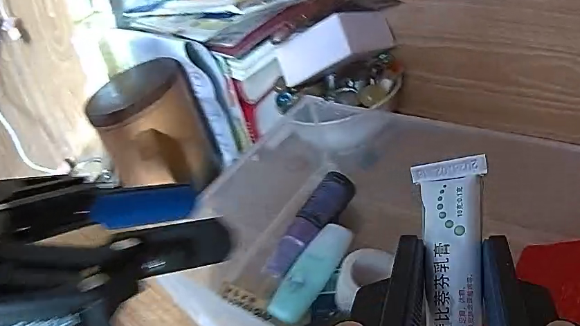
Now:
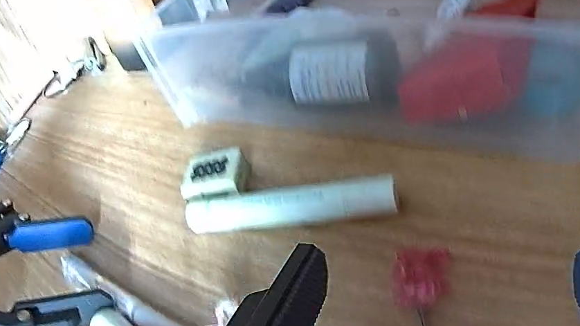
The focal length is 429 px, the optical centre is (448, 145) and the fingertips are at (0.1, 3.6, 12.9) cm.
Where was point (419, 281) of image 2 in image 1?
out of view
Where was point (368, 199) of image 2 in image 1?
out of view
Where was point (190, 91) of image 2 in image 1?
[215, 299]
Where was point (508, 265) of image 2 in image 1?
out of view
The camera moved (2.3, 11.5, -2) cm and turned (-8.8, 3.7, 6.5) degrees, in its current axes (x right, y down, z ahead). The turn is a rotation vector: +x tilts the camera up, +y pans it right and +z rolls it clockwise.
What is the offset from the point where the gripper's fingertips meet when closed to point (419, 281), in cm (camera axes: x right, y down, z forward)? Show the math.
Match in image 1: out of view, so can't triangulate
Depth ≈ 16.1 cm
Right of the camera ≈ -1.1 cm
Down from the camera ≈ 5.3 cm
Offset = (right, down, depth) - fingertips = (-1.1, 5.3, 16.1) - (0.1, 3.6, 12.9) = (-1.2, 1.7, 3.2) cm
Is that point where the fingertips would close? no
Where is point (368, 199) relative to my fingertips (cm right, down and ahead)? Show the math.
Match in image 1: out of view, so can't triangulate
Depth ≈ 17.7 cm
Right of the camera = (x - centre x) × depth / focal length = (368 - 448) × 17.7 / 429 = -3.3 cm
Down from the camera = (y - centre y) × depth / focal length = (199 - 145) × 17.7 / 429 = 2.2 cm
Offset = (right, down, depth) - fingertips = (-3.3, 2.2, 17.7) - (0.1, 3.6, 12.9) = (-3.4, -1.4, 4.8) cm
Is that point where the fingertips would close? no
